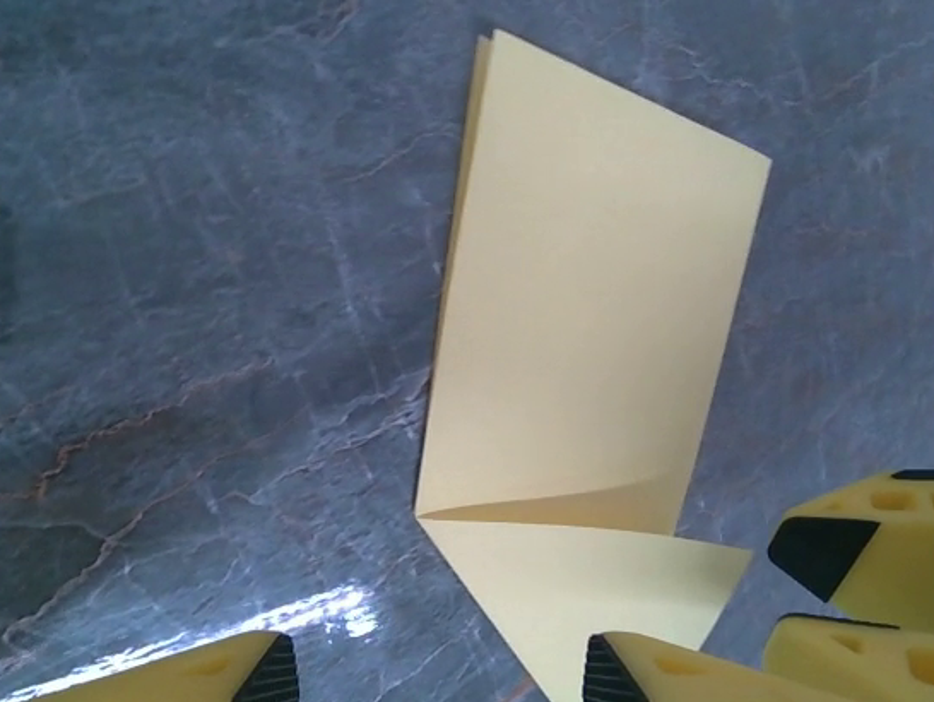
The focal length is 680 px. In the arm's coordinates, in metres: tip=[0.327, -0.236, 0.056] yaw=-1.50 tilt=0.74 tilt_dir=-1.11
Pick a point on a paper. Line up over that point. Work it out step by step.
Paper: at (604, 209)
Where the gripper would land: (293, 566)
Error right in the picture ≈ 0.087 m
Error up in the picture ≈ 0.068 m
Picture right, in the arm's axes = (cos(yaw), sin(yaw)) = (cos(-1.50), sin(-1.50)) = (0.071, -0.997)
Picture up, in the arm's axes = (-sin(yaw), cos(yaw)) = (0.997, 0.071)
Move = error right · picture right + error up · picture up = 0.087 · (0.071, -0.997) + 0.068 · (0.997, 0.071) = (0.074, -0.082) m
Target = tip + move = (0.327, -0.236) + (0.074, -0.082) = (0.401, -0.318) m
Length of the move = √(0.074² + (-0.082)²) = 0.110 m
Lined up before moving (within 0.02 m)? 0.110 ≥ 0.02, so no
